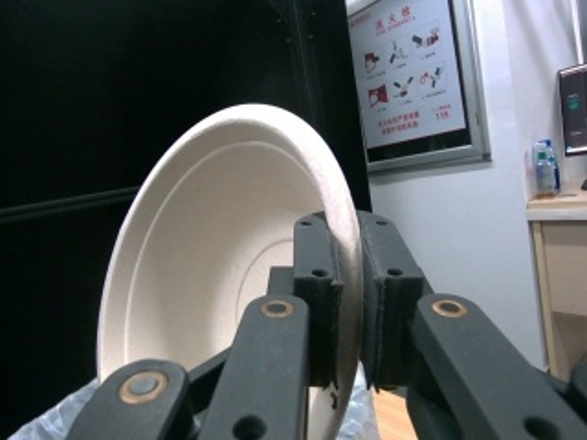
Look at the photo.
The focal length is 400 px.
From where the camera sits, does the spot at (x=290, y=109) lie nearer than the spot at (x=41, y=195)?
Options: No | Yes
No
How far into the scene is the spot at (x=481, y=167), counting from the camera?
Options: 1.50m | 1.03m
1.50m
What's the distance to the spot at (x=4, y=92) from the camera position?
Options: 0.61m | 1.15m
1.15m
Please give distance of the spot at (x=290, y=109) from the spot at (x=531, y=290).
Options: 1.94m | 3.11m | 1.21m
1.21m
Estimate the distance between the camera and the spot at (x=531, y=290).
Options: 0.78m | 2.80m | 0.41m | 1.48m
1.48m
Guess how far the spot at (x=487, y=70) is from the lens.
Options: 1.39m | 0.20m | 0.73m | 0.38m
1.39m
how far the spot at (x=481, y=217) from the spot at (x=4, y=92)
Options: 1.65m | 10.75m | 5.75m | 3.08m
1.65m
